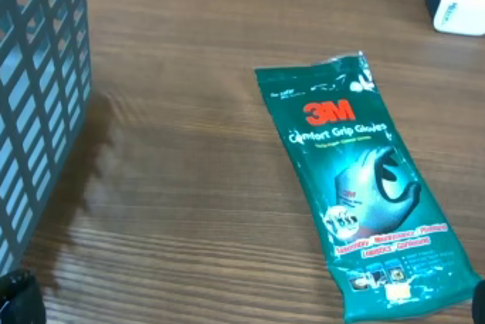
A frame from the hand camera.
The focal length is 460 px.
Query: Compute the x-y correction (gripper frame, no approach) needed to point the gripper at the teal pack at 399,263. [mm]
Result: right: 113 millimetres, down: 203 millimetres
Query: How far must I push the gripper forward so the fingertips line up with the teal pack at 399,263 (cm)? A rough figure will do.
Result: 23 centimetres
